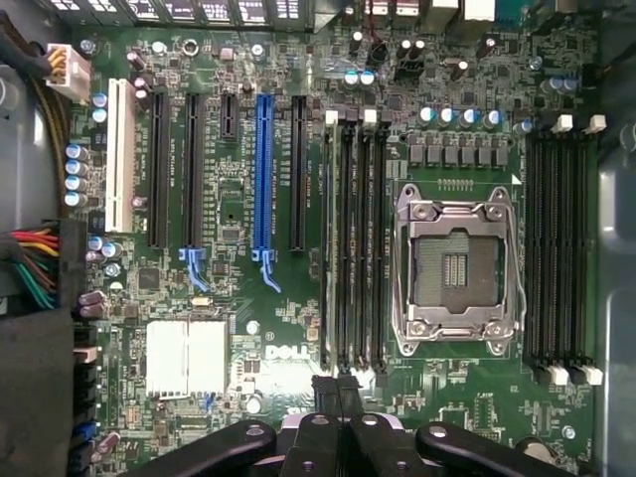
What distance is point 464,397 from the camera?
0.780ft

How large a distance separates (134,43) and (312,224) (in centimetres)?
15.2

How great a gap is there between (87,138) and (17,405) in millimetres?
146

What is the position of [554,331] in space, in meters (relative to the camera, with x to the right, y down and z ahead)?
(0.146, 0.054, 0.239)

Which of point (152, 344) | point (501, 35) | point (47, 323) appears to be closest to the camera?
point (47, 323)

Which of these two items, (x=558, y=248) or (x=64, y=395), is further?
(x=558, y=248)

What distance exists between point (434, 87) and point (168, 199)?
0.174 metres

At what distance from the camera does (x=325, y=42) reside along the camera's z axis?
0.236m

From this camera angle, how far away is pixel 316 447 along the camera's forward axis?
0.086m

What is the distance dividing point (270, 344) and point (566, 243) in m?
0.190

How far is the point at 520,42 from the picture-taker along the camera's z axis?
0.241 metres

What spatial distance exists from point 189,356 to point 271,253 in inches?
2.95

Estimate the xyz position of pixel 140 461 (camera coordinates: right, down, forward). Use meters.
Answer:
(-0.105, 0.130, 0.231)

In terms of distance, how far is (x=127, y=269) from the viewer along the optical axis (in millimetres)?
230

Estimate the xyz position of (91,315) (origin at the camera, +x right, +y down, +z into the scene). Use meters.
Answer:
(-0.129, 0.041, 0.221)

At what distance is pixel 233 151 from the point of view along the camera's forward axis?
23.3 centimetres

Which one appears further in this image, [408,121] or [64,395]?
[408,121]

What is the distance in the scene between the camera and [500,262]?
237 millimetres

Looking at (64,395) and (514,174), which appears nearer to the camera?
(64,395)

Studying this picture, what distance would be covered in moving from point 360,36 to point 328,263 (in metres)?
0.133

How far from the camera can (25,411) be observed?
171 millimetres

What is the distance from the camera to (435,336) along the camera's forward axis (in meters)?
0.233

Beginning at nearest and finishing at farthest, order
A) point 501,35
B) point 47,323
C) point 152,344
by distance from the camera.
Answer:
point 47,323, point 152,344, point 501,35
